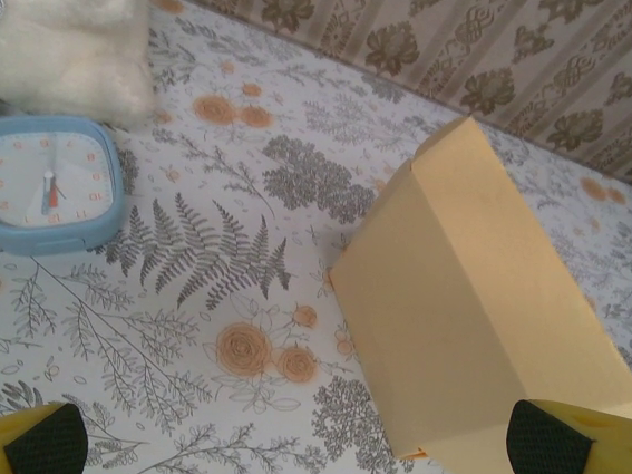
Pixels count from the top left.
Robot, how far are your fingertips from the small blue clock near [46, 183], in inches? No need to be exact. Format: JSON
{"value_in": 10}
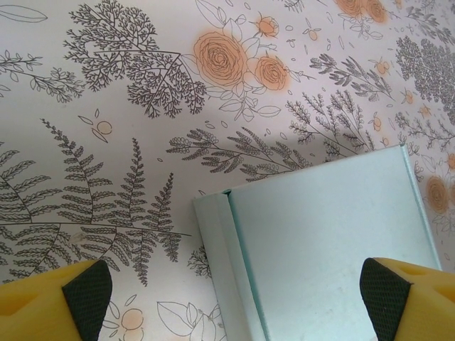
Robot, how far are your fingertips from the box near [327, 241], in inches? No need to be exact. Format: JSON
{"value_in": 3}
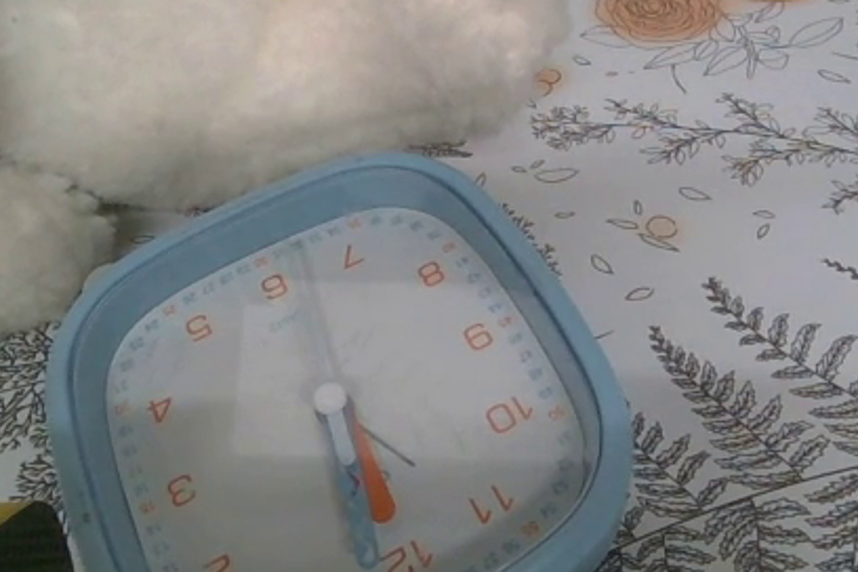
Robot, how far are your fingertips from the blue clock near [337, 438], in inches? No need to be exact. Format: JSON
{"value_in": 2}
